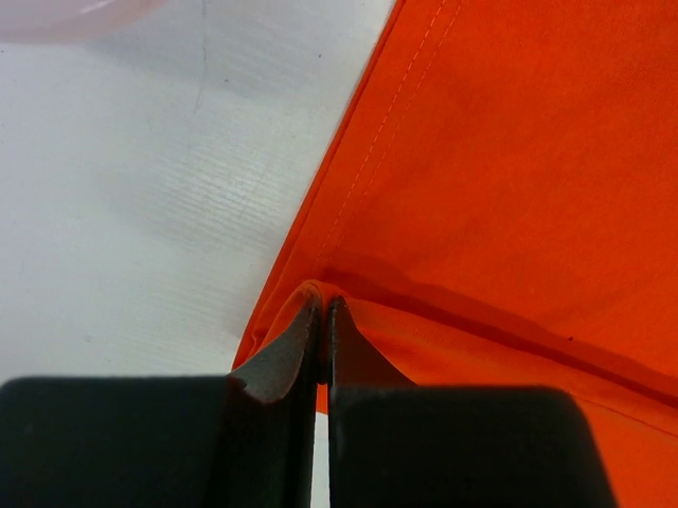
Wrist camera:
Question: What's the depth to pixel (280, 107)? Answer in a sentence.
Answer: The distance between the lens and pixel (280, 107) is 0.152 metres.

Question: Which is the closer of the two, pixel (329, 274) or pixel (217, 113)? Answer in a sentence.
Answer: Pixel (329, 274) and pixel (217, 113) differ in depth, and the closer of them is pixel (217, 113).

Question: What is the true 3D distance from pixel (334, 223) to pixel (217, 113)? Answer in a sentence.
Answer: The distance of pixel (334, 223) from pixel (217, 113) is about 0.061 metres.

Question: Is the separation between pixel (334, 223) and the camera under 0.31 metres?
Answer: yes

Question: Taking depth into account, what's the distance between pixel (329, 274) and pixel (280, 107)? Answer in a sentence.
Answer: The vector from pixel (329, 274) to pixel (280, 107) has a length of 0.069 metres.

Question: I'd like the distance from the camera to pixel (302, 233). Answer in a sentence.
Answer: Looking through the camera, pixel (302, 233) is about 0.170 metres away.

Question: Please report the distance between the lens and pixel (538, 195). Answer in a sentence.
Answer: In camera coordinates, pixel (538, 195) has a depth of 0.161 metres.

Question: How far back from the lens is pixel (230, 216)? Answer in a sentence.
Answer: The distance between the lens and pixel (230, 216) is 0.169 metres.

